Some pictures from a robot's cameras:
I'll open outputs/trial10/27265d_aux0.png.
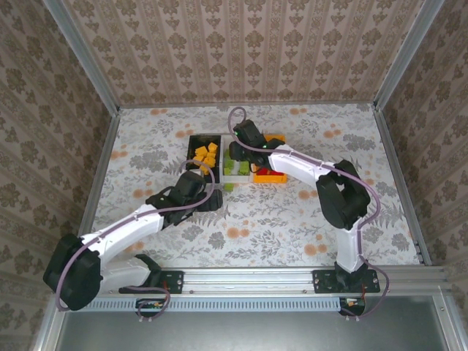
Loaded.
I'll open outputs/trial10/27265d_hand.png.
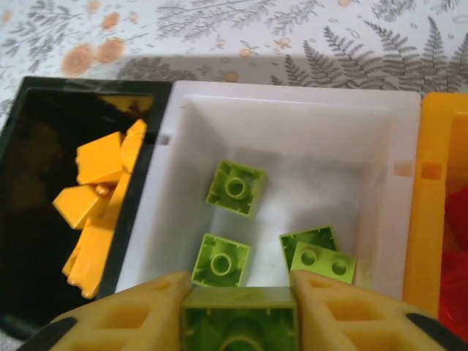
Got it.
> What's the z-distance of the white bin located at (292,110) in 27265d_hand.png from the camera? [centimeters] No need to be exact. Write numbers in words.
Fourteen centimetres
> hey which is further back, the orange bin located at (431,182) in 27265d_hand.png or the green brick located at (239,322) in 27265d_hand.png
The orange bin
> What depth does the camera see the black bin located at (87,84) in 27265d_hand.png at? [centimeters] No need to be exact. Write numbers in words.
Eighteen centimetres
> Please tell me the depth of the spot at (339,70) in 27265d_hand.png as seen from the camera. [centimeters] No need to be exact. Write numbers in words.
Twenty-two centimetres
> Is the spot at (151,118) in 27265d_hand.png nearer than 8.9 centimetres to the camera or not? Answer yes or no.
No
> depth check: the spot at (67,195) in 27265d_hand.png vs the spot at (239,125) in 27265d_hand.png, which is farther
The spot at (67,195) in 27265d_hand.png
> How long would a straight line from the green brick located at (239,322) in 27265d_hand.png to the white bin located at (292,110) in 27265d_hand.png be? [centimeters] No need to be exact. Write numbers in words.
Ten centimetres
